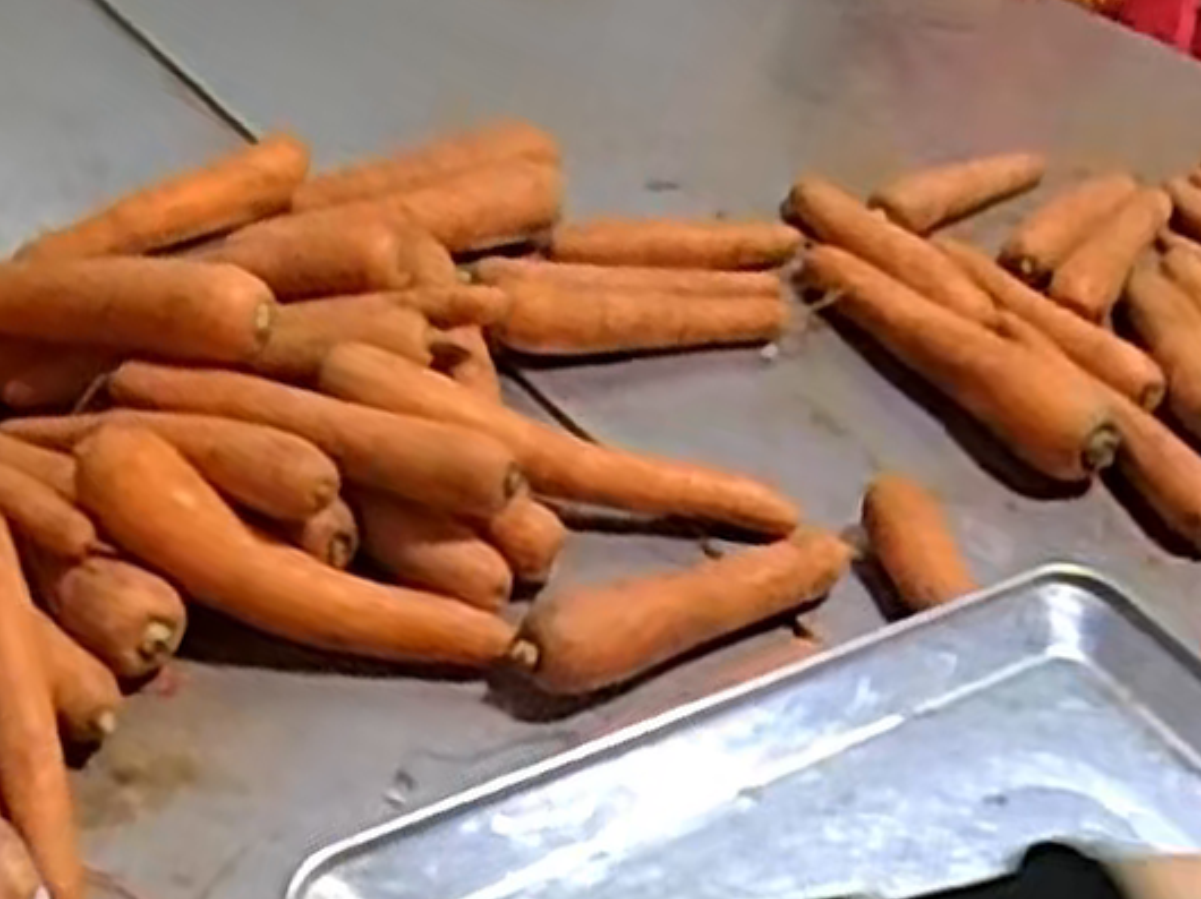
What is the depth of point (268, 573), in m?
0.699
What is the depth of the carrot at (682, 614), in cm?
73.4
